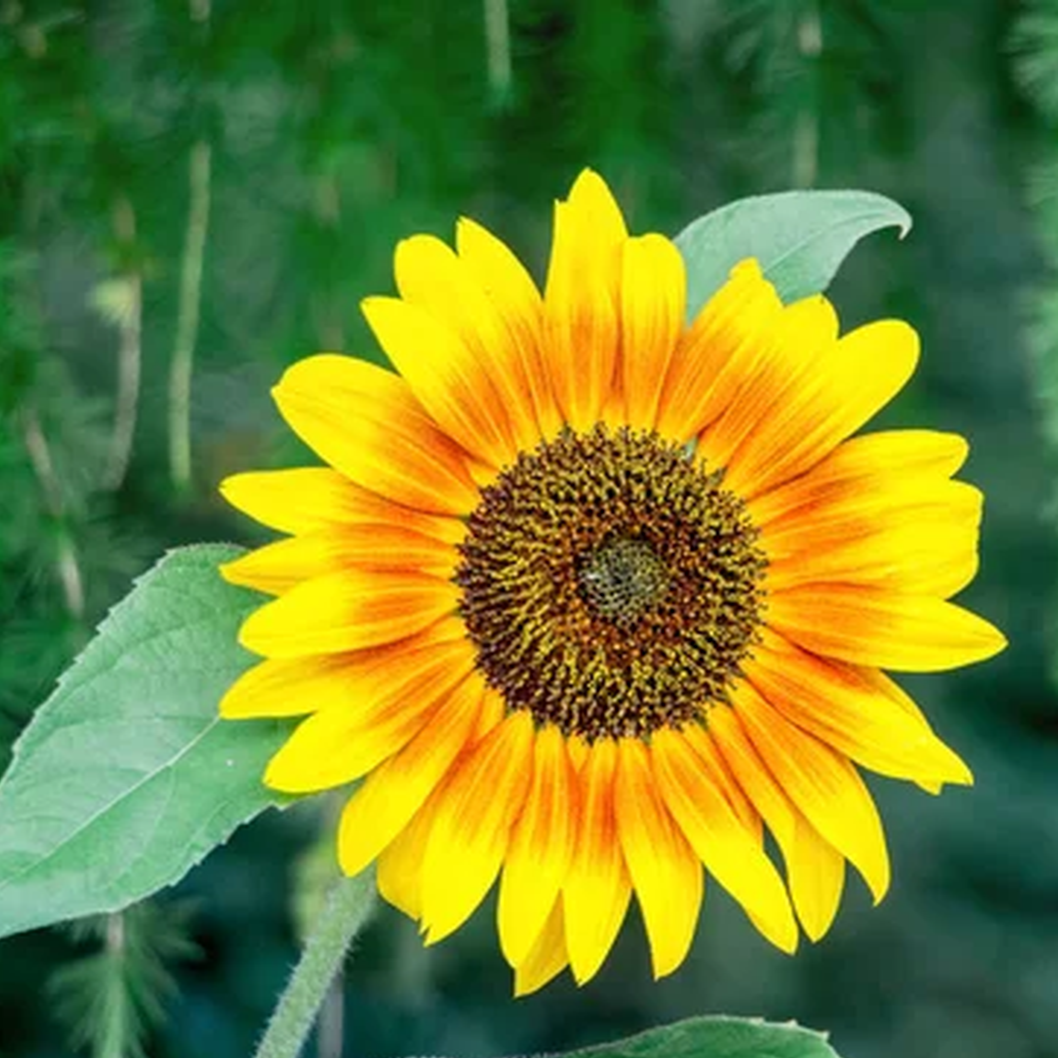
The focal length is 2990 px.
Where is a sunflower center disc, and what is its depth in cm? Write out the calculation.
Pixel: (612, 585)
Edge pixels: (539, 448), (685, 723)
Apparent span = √((685 − 539)² + (723 − 448)²) = 311 px
Real span ≈ 6.1 cm
Distance from the camera = focal length × real span / apparent span = 2990 × 6.1 / 311 = 58.6 cm
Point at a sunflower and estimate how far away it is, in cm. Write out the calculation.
Pixel: (603, 594)
Edge pixels: (434, 238), (790, 951)
Apparent span = √((790 − 434)² + (951 − 238)²) = 797 px
Real span ≈ 15.3 cm
Distance from the camera = focal length × real span / apparent span = 2990 × 15.3 / 797 = 57.4 cm
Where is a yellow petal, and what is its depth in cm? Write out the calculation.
Pixel: (585, 299)
Edge pixels: (580, 428), (591, 170)
Apparent span = √((591 − 580)² + (428 − 170)²) = 258 px
Real span ≈ 4.8 cm
Distance from the camera = focal length × real span / apparent span = 2990 × 4.8 / 258 = 55.6 cm
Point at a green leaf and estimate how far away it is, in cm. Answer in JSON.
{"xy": [121, 764], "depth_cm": 55.1}
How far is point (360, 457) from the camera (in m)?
0.55
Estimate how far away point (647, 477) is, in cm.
58.7
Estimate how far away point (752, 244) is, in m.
0.59
